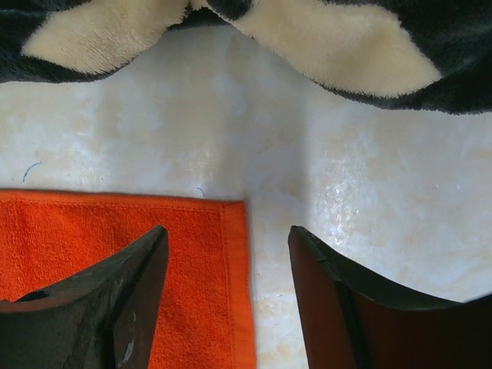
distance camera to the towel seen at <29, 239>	211 millimetres
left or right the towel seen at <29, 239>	left
